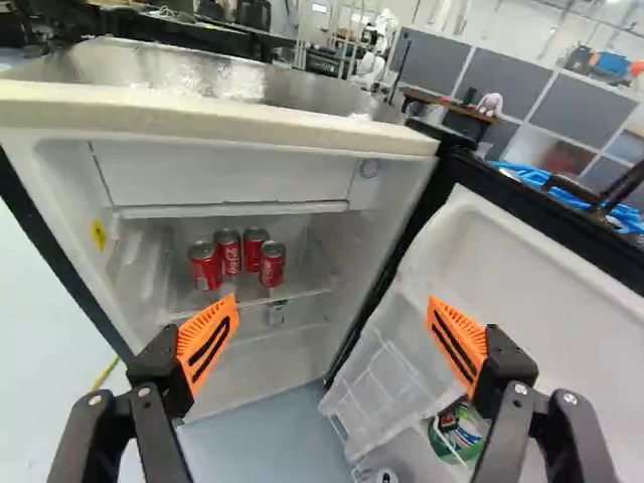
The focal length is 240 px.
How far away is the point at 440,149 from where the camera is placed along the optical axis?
1.031 feet

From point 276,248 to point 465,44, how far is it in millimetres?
3167

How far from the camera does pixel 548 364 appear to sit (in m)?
0.259

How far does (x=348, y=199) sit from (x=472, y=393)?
1.178ft

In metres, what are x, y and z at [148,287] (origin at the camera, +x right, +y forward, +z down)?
(-0.317, 0.412, 0.060)

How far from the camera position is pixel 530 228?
25.1cm

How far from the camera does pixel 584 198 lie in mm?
2134

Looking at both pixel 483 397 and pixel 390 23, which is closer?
pixel 483 397

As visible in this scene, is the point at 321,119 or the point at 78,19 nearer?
the point at 321,119

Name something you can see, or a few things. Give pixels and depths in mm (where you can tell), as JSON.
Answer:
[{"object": "door-rack can", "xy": [386, 475]}, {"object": "lower-shelf can", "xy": [277, 314], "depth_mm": 652}]

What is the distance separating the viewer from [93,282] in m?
0.265

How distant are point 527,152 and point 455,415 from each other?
360.7 centimetres

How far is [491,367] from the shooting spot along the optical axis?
0.366ft

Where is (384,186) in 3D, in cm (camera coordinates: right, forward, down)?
(9.1, 41.2, -11.3)

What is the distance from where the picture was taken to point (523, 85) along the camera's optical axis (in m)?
2.453

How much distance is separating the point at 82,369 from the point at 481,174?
42.98 inches

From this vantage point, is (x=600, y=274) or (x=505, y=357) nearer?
(x=505, y=357)

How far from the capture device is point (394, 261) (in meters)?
0.432
